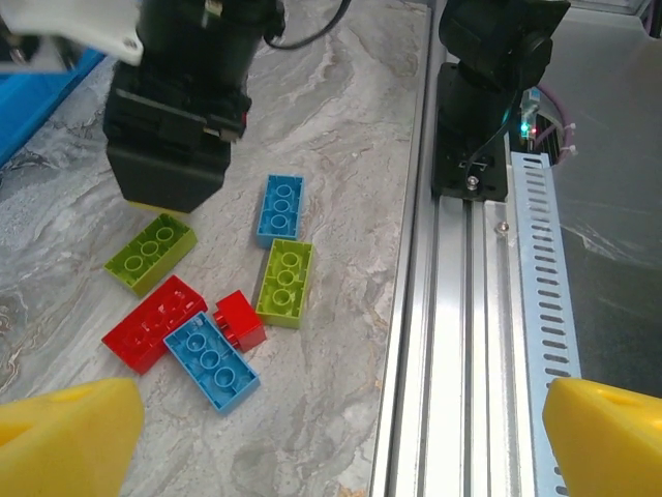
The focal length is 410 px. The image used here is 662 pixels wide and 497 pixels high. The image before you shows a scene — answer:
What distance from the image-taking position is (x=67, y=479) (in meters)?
0.07

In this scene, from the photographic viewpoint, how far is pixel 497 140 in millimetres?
408

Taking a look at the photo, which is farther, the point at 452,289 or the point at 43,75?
the point at 43,75

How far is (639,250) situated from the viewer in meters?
0.36

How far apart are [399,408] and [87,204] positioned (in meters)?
0.31

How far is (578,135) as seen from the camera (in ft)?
1.43

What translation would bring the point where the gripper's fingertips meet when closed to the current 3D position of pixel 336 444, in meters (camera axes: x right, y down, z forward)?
(-0.001, 0.093, 0.171)

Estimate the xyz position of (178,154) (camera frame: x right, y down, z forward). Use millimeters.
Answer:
(-83, -50, 213)

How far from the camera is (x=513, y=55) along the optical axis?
310 mm

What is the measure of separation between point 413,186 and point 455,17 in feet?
0.47

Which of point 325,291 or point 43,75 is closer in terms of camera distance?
point 325,291

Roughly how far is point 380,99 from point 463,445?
35.1 centimetres

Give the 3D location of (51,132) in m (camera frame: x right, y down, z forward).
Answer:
(-0.284, -0.117, 0.400)

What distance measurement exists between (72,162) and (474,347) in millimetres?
394

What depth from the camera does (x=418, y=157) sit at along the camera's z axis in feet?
1.34

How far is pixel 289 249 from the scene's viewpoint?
32.0 cm

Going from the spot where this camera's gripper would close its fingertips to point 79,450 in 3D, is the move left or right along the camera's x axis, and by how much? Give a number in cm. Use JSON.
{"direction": "left", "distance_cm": 4.8}

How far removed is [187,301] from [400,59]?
0.38 metres

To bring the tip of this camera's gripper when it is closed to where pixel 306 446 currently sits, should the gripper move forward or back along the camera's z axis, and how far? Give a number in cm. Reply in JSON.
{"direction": "forward", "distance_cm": 16.9}

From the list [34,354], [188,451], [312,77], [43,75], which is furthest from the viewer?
[312,77]

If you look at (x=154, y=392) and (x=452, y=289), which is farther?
(x=452, y=289)

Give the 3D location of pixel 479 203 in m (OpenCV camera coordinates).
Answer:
(0.134, -0.043, 0.380)

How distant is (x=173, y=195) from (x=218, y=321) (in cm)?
9.5

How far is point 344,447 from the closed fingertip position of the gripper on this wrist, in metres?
0.20

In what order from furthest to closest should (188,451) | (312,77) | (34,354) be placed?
(312,77) → (34,354) → (188,451)

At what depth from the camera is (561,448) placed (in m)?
0.09

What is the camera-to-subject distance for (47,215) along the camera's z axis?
1.139 feet
